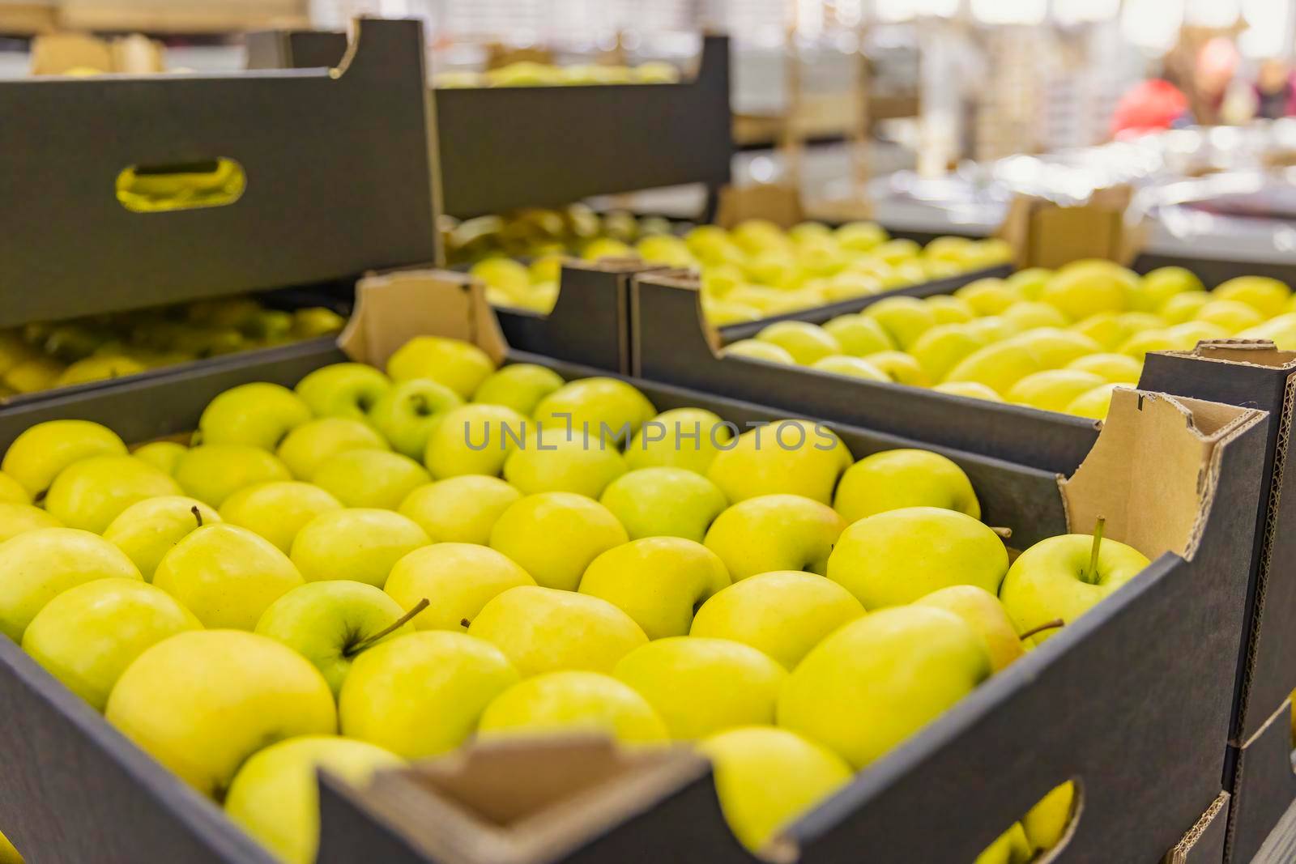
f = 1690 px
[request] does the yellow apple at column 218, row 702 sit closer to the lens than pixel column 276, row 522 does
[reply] yes
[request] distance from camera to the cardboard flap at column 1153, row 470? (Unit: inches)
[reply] 29.1
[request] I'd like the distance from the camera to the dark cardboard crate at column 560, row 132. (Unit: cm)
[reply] 128.9
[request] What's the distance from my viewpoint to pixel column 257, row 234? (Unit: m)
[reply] 1.013
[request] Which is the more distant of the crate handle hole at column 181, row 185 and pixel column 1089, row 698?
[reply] crate handle hole at column 181, row 185
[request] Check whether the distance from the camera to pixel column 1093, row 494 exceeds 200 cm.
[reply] no
